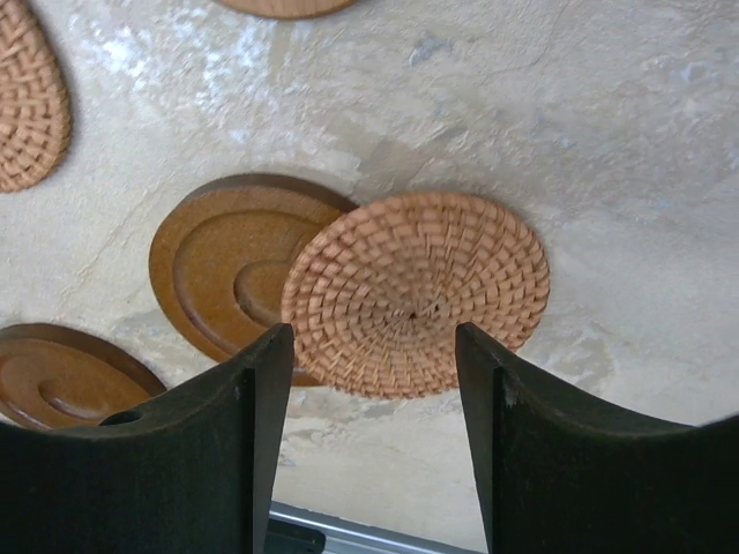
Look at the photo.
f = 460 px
<question>what sideways move puts the gripper in line with the reddish-brown coaster @ (224, 251)?
A: 6.0cm right
B: 6.0cm left</question>
<answer>B: 6.0cm left</answer>
<question>Tell me the gap between the fingertips and the woven disc @ (411, 266).
A: 1.4cm
B: 6.3cm
C: 13.3cm
D: 3.0cm</question>
<answer>D: 3.0cm</answer>
<question>How far ahead, along the approach direction, is the reddish-brown coaster @ (224, 251) from the gripper fingers?
A: 2.0cm
B: 1.0cm
C: 4.2cm
D: 0.5cm</question>
<answer>C: 4.2cm</answer>
